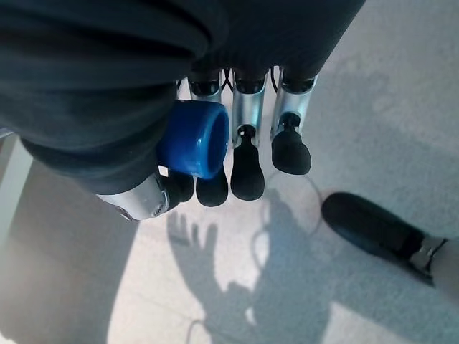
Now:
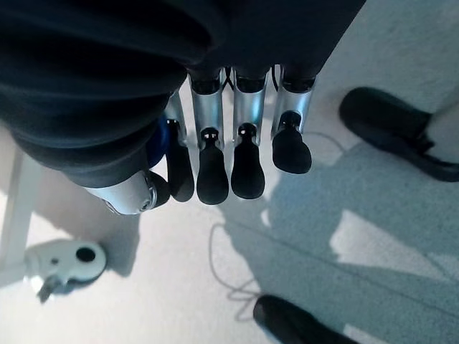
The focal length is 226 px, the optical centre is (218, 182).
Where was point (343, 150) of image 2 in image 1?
[332, 253]
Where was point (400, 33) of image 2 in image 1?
[368, 144]
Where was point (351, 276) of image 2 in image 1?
out of view
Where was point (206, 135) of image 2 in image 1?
moved
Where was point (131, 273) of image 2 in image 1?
out of view
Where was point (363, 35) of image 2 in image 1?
[335, 144]
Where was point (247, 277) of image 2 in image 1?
out of view
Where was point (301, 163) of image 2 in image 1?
on the gripper
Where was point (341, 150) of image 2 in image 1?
[329, 252]
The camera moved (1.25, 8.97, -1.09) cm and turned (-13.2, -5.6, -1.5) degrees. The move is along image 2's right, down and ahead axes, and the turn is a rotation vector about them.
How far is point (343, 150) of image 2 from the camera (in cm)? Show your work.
Match in image 1: (332, 253)
Lens distortion: small
Without the rotation = (332, 253) rotated by (13.2, 5.6, 1.5) degrees = (354, 204)
Disparity in y = 204 - 150 = 54 px
Pixels from centre = 204 - 182 = 22 px
Depth = (focal length * move down - pixels from centre * move ahead) / disparity = (226 * 8.97 - 22 * (-1.09)) / 54 = (2027.22 - (-23.98)) / 54 = 2051.2 / 54 = 38.0 cm
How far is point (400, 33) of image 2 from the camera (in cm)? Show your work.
Match in image 1: (368, 144)
Lens distortion: small
Without the rotation = (368, 144) rotated by (13.2, 5.6, 1.5) degrees = (417, 87)
Disparity in y = 87 - 33 = 54 px
Pixels from centre = 87 - 182 = -95 px
Depth = (focal length * move down - pixels from centre * move ahead) / disparity = (226 * 8.97 - (-95) * (-1.09)) / 54 = (2027.22 - 103.55) / 54 = 1923.67 / 54 = 35.6 cm
